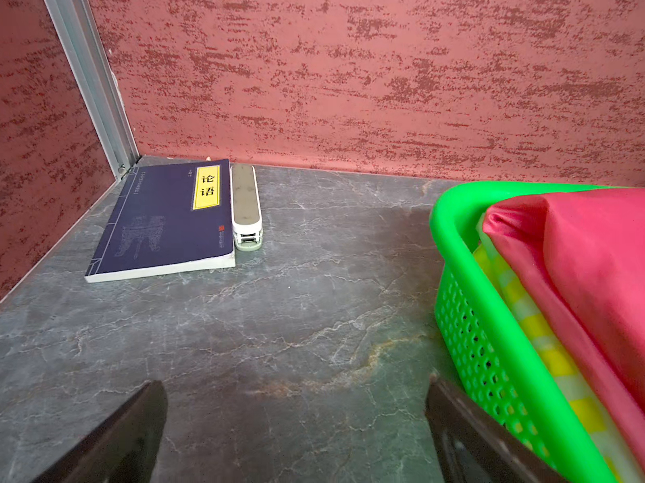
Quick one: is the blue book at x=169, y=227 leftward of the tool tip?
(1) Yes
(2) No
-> 1
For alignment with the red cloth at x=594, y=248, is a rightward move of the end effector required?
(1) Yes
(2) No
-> 1
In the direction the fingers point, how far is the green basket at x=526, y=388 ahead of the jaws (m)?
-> 0.009 m
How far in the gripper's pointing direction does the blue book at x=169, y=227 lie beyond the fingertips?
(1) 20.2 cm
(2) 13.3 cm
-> 1
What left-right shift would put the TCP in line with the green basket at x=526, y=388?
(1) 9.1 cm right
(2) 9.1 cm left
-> 1
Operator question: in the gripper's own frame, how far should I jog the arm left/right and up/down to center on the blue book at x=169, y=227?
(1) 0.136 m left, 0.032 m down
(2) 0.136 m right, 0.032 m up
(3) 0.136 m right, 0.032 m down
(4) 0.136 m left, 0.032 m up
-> 1
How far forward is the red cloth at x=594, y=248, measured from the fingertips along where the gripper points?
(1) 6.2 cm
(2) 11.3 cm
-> 1
